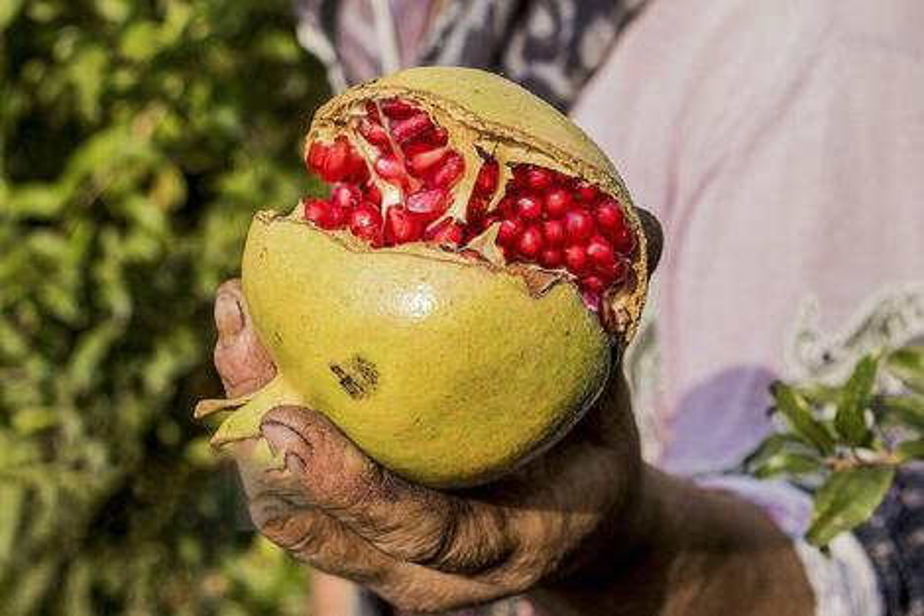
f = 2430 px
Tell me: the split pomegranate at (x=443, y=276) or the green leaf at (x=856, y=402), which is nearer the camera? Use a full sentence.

Of the split pomegranate at (x=443, y=276) and the green leaf at (x=856, y=402), the camera is closer to the split pomegranate.

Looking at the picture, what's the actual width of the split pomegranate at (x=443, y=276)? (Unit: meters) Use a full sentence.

The split pomegranate at (x=443, y=276) measures 0.090 meters across.

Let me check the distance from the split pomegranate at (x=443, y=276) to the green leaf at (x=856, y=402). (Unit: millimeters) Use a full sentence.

The estimated distance from the green leaf at (x=856, y=402) to the split pomegranate at (x=443, y=276) is 155 millimeters.

